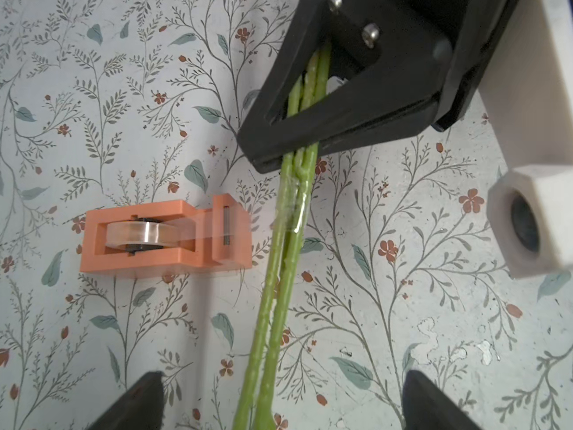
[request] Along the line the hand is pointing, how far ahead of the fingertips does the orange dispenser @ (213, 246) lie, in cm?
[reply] Roughly 11.0cm
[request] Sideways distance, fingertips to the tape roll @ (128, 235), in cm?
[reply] 10.8cm to the left
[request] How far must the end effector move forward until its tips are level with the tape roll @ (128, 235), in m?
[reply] Roughly 0.109m
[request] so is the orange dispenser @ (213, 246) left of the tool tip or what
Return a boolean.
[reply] True
